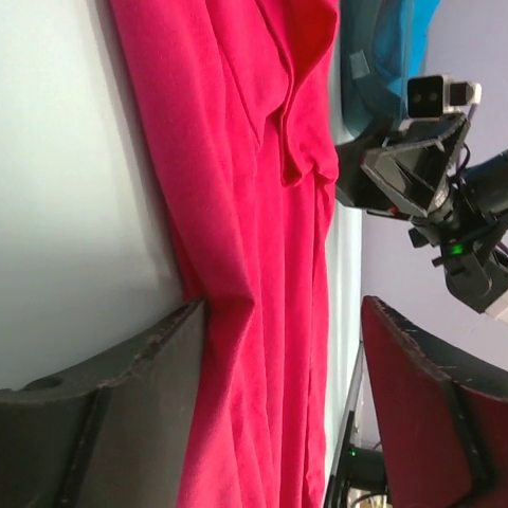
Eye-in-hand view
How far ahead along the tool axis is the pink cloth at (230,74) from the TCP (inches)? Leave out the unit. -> 2.7
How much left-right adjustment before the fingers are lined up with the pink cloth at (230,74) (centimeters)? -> left 1.9
